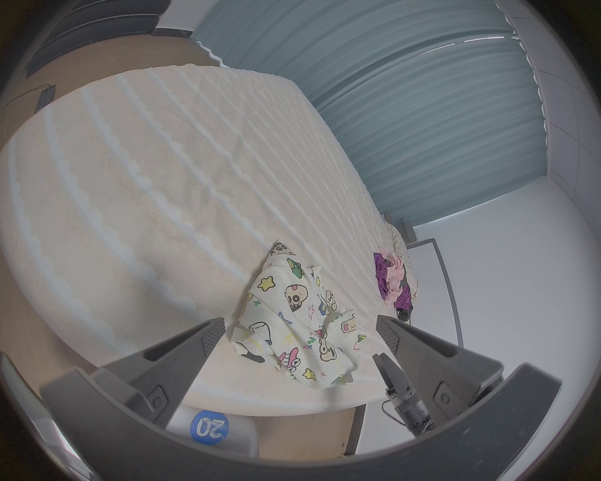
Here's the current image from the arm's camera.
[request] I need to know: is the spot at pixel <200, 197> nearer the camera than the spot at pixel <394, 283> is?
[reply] yes
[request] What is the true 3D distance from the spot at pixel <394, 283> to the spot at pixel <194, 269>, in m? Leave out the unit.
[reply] 0.900
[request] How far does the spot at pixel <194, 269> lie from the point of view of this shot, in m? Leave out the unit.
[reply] 0.177
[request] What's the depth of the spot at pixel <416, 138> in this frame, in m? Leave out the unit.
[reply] 1.130
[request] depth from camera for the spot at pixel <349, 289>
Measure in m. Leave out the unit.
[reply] 0.483
